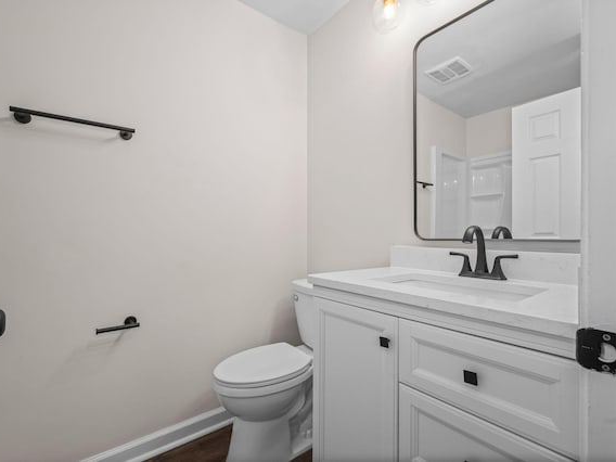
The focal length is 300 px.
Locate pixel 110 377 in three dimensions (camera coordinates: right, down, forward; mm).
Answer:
(-878, 651, 1279)

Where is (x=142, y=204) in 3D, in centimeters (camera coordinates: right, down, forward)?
(-79, -13, 137)

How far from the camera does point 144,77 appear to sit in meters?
1.38

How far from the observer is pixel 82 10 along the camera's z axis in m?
1.22

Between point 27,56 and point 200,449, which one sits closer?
point 27,56

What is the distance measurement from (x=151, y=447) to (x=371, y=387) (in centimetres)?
115

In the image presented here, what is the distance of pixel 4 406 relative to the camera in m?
1.06

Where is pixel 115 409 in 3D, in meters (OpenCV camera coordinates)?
(-0.86, 0.79, 1.29)

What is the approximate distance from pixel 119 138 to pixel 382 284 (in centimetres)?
129

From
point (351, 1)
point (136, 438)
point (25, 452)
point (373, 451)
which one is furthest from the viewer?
point (351, 1)

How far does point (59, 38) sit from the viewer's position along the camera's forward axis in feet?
3.84

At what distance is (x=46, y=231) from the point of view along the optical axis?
3.77ft

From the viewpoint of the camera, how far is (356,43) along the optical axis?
66.6 inches

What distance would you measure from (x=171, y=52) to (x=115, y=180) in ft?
2.33

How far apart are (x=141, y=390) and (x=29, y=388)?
41 centimetres

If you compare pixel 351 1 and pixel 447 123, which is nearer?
pixel 447 123

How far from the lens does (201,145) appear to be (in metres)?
1.56

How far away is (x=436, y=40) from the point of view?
1.33 meters

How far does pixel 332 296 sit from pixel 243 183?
3.08 feet

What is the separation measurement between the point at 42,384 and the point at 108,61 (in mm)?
1383

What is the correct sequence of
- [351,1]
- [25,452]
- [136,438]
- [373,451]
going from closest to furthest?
1. [373,451]
2. [25,452]
3. [136,438]
4. [351,1]

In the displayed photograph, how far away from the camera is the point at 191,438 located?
1.47 m

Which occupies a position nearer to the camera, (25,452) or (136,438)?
(25,452)
